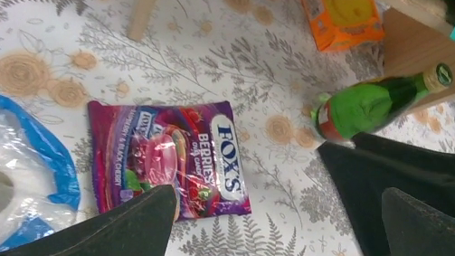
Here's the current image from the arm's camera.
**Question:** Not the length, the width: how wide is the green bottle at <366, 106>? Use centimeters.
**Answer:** Probably around 5.1 cm.

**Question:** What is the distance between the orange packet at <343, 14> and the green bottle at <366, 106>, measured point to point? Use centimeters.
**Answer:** ~17.3 cm

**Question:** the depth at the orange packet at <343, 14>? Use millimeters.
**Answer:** That's 506 mm.

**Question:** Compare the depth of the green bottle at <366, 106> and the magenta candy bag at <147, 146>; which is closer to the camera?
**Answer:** The closer one is the magenta candy bag.

